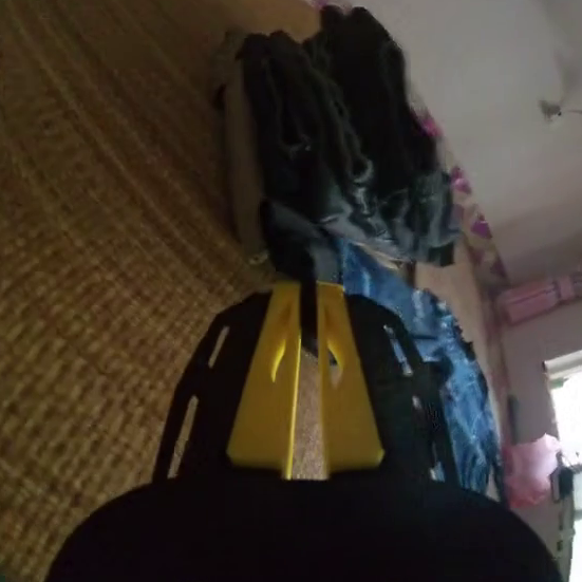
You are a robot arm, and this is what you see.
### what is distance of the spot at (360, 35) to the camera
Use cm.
23.1 cm

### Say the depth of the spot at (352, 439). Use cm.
6.6 cm

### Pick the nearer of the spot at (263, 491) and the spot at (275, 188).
The spot at (263, 491)

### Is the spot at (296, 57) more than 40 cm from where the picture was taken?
No

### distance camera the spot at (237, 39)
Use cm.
32.4 cm

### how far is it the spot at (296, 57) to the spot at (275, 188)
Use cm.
16.4 cm

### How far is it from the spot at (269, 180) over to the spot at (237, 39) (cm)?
24.3 cm

